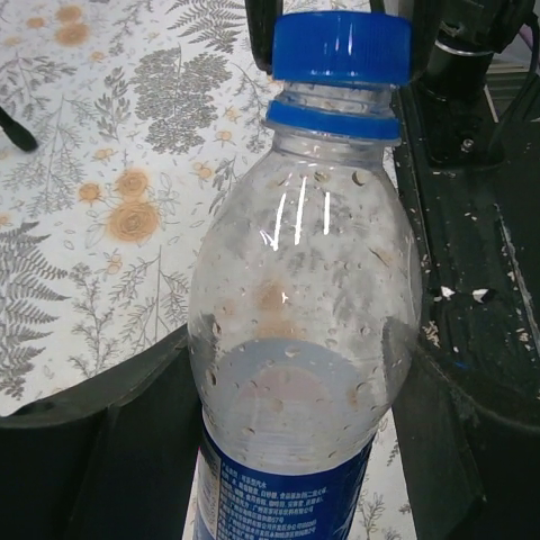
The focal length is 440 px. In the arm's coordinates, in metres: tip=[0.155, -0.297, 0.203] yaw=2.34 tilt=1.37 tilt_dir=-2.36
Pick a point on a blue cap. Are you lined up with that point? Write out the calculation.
Blue cap: at (329, 47)
Spot straight below the gripper: (299, 327)
Error right in the image: about 0.010 m
Error up in the image: about 0.021 m
Image right, in the arm's axes = (cos(yaw), sin(yaw)) = (cos(2.34), sin(2.34)) = (-0.696, 0.718)
Image up, in the arm's axes = (-sin(yaw), cos(yaw)) = (-0.718, -0.696)
Move = error right * image right + error up * image up = 0.010 * (-0.696, 0.718) + 0.021 * (-0.718, -0.696) = (-0.022, -0.007) m
Target = tip + move = (0.155, -0.297) + (-0.022, -0.007) = (0.133, -0.304) m
Distance to move = sqrt((-0.022)^2 + (-0.007)^2) = 0.023 m
Lined up (within 0.02 m)? 0.023 >= 0.02, so no
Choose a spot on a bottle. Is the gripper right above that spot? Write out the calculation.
Bottle: at (306, 295)
Spot straight below the gripper: (299, 327)
Error right in the image: about 0.005 m
Error up in the image: about -0.016 m, ignoring height (the point only appears above the landing spot because of the viewpoint)
Image right, in the arm's axes = (cos(yaw), sin(yaw)) = (cos(2.34), sin(2.34)) = (-0.696, 0.718)
Image up, in the arm's axes = (-sin(yaw), cos(yaw)) = (-0.718, -0.696)
Move = error right * image right + error up * image up = 0.005 * (-0.696, 0.718) + (-0.016) * (-0.718, -0.696) = (0.008, 0.015) m
Target = tip + move = (0.155, -0.297) + (0.008, 0.015) = (0.163, -0.282) m
Distance to move = sqrt(0.008^2 + 0.015^2) = 0.017 m
Lined up (within 0.02 m)? 0.017 < 0.02, so yes
